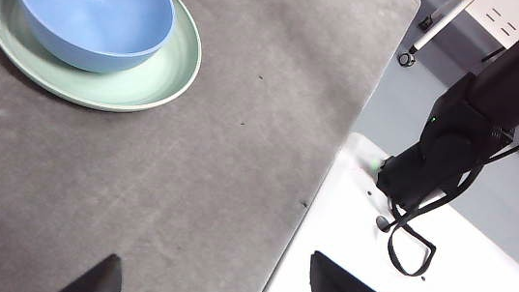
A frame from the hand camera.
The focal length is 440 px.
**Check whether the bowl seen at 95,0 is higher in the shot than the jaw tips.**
Yes.

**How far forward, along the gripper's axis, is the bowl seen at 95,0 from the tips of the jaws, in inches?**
Around 14.7 in forward.

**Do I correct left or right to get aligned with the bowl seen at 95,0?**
Left!

